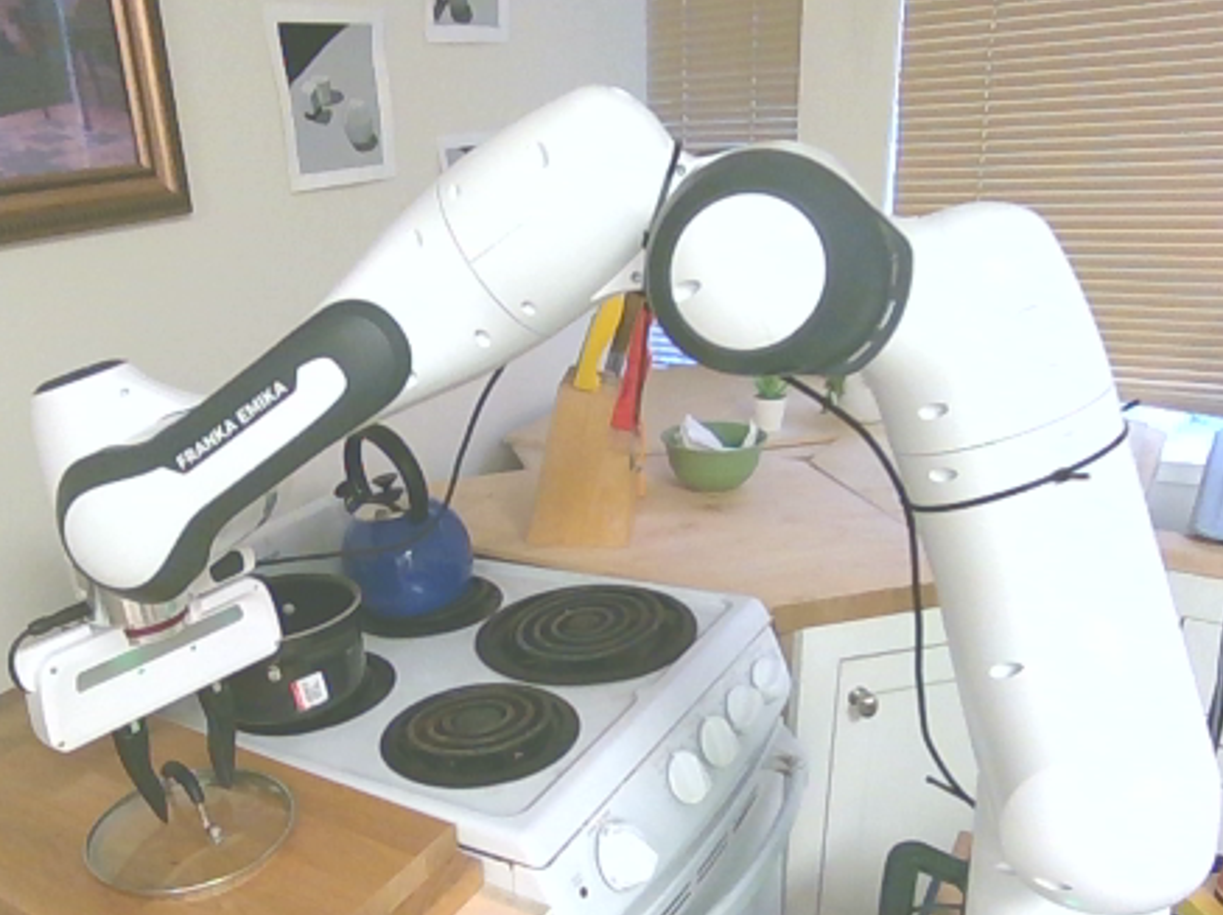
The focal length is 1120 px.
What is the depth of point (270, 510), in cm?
75.9
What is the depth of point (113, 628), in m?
0.810
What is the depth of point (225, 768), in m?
0.907
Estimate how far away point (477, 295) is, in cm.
60.5
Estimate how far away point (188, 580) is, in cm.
67.9
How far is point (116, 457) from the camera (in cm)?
65.5
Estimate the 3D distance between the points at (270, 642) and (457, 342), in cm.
36.7
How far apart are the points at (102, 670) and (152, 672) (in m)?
0.039
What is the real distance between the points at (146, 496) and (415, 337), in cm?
18.2
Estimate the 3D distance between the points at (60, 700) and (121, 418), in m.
0.205
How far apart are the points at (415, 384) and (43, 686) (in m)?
0.359
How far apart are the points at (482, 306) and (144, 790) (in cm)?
47.7
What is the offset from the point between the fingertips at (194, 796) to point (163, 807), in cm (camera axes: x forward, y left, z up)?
-2.9, 1.7, -0.3
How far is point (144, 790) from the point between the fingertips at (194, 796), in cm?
5.0
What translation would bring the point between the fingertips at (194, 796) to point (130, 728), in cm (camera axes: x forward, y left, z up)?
-6.3, 3.3, 6.2
